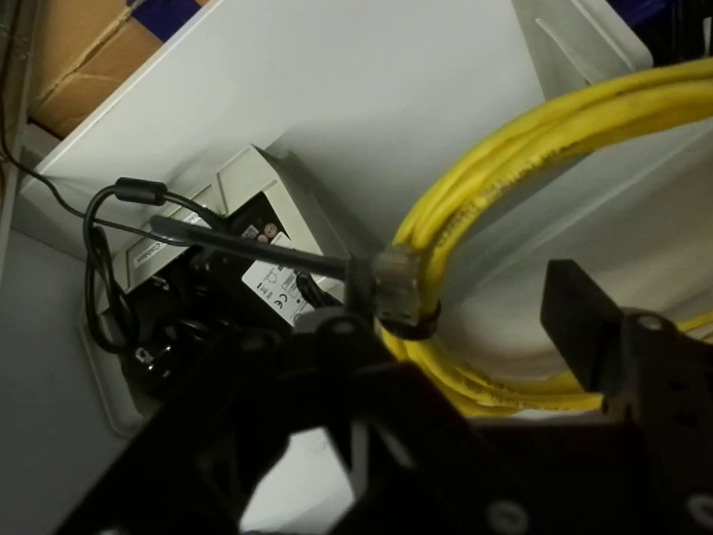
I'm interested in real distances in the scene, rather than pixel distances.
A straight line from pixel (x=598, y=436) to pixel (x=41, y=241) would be 52.8 centimetres long.
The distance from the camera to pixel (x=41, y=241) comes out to 50.3 centimetres.
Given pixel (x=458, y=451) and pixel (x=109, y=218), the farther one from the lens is pixel (x=109, y=218).
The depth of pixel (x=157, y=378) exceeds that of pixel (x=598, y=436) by 36.2 centimetres.
